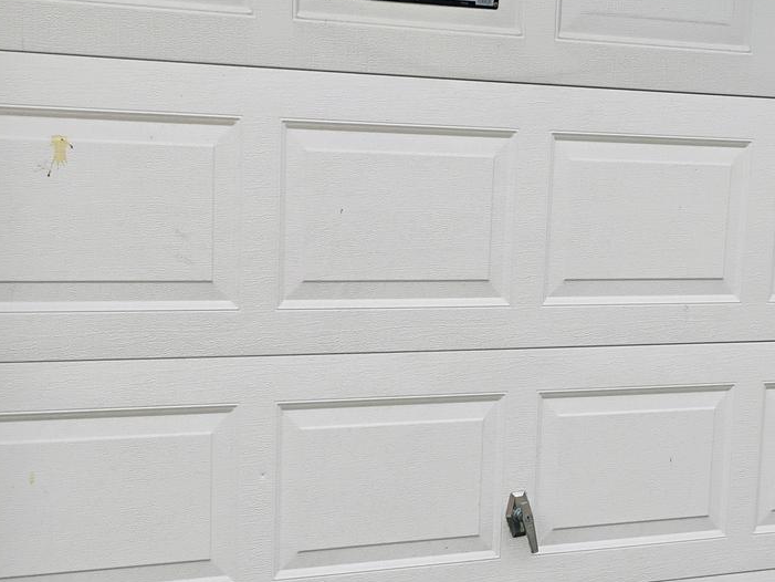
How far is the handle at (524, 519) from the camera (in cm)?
287.5
